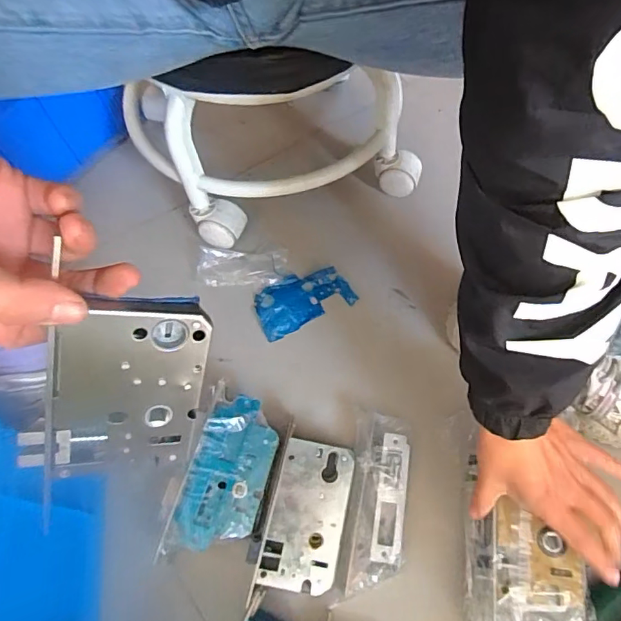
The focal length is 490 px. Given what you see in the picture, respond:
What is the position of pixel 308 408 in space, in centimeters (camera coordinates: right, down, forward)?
(0.0, 10.2, 50.6)

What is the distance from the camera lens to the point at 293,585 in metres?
0.405

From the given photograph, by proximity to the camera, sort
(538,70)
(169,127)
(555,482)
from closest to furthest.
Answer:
(538,70), (555,482), (169,127)

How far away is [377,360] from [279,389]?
110mm

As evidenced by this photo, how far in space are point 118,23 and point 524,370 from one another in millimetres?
340

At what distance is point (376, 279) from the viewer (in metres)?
0.576

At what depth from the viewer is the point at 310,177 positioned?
0.532 metres

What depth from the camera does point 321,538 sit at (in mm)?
423

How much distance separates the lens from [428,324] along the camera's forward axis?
1.767ft

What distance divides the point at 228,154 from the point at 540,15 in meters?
0.645

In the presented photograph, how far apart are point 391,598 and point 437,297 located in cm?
31.0

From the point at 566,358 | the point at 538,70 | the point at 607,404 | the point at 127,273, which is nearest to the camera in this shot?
the point at 538,70

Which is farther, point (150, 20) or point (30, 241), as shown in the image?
point (150, 20)

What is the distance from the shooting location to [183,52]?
0.378 m

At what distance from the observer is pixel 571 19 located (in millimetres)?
160

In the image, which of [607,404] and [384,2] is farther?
[607,404]

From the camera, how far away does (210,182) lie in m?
0.546

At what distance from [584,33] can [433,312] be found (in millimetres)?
400

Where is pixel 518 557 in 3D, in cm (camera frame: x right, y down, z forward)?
(16.5, 19.6, 36.5)

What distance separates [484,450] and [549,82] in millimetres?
265

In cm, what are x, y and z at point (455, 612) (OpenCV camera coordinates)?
(12.7, 26.4, 40.5)

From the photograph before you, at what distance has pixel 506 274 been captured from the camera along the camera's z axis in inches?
10.04
